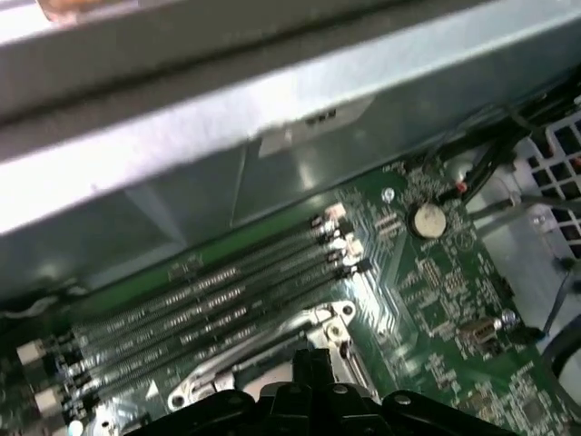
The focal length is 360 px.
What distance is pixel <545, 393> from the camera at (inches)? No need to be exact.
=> 8 inches
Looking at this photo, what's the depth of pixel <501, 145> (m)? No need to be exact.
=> 0.24 meters
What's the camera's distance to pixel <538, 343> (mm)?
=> 212 millimeters
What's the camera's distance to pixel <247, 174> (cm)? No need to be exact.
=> 10 centimeters
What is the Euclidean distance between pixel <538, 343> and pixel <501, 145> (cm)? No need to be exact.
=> 13 centimeters
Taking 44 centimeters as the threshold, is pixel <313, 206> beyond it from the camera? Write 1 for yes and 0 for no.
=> 0
